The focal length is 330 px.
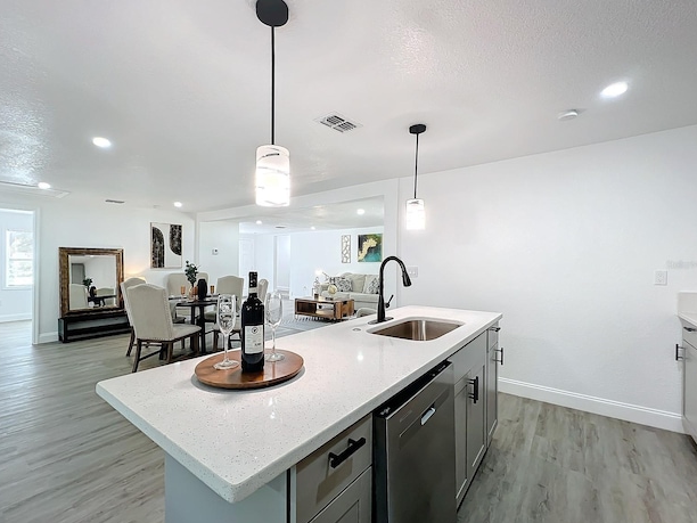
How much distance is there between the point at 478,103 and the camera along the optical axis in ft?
6.91

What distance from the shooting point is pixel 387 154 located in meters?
3.11

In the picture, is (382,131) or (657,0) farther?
(382,131)

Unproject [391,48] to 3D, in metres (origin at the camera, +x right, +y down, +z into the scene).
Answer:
(0.20, -1.01, 1.57)

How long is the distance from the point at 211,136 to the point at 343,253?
6.97 meters

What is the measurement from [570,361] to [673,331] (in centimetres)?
73

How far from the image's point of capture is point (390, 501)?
3.22 feet

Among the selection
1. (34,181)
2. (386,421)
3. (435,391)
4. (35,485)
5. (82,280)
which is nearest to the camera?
(386,421)

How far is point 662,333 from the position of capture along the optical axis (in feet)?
8.35

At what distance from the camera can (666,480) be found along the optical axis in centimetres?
192

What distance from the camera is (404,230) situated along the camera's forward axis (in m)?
3.89

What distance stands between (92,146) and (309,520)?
344cm

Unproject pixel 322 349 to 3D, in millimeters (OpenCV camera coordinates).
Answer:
(-120, 411, 1542)

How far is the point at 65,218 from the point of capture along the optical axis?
17.4ft

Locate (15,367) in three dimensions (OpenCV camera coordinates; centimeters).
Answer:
(-394, 125, 386)

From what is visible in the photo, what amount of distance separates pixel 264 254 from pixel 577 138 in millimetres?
10177

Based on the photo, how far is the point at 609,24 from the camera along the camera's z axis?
4.66ft

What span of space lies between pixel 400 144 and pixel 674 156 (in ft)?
6.69

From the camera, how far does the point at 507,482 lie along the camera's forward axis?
190cm

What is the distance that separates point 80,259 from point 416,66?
6.21 m

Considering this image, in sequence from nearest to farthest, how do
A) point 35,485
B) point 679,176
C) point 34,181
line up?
point 35,485
point 679,176
point 34,181

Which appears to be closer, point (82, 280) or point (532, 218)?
point (532, 218)
